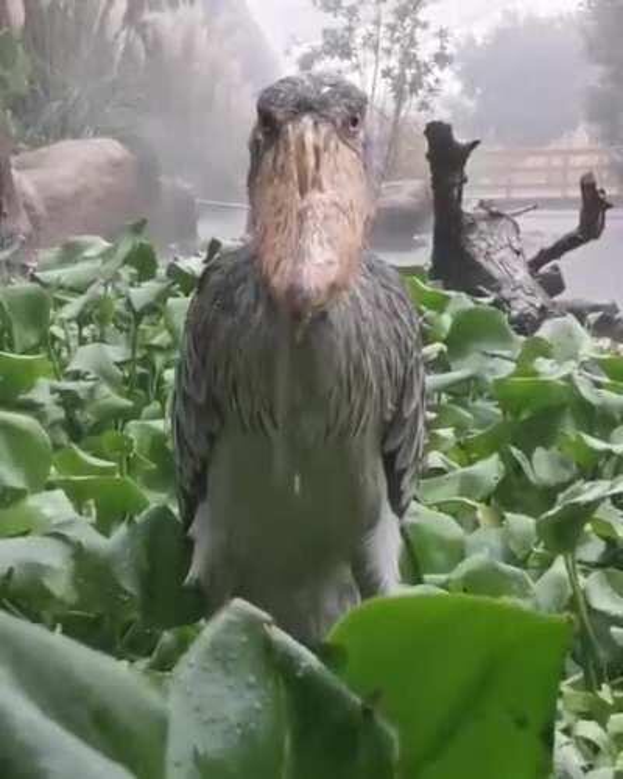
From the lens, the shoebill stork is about 13 feet away.
